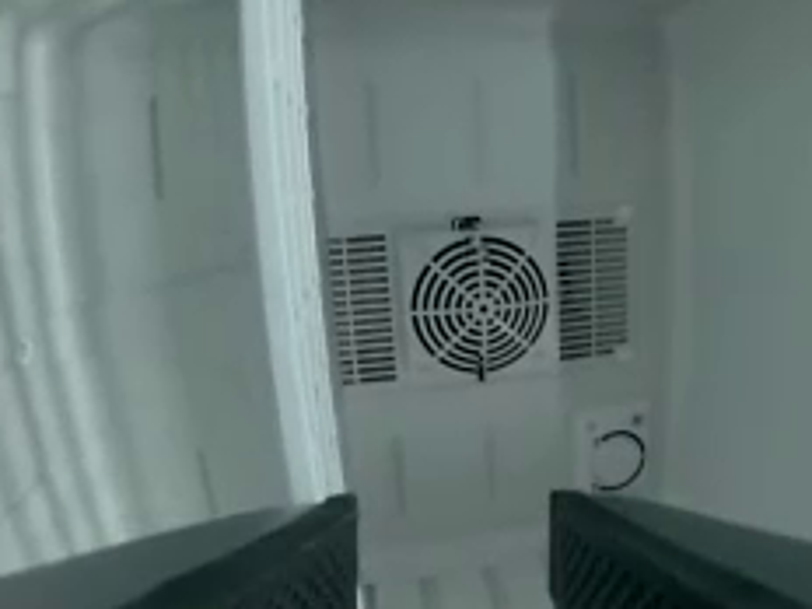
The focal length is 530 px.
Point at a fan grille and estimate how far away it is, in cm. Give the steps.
Location: (481, 292)
Endpoints: (431, 352), (527, 256)
Size in pixels = sqrt((527 - 431)^2 + (352 - 256)^2) = 136 px
Actual size: about 8.2 cm
Depth = focal length * actual size / size in pixels = 530 * 8.2 / 136 = 32.0 cm
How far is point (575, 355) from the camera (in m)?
0.326
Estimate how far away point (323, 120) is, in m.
0.289
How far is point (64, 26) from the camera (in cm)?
23.5
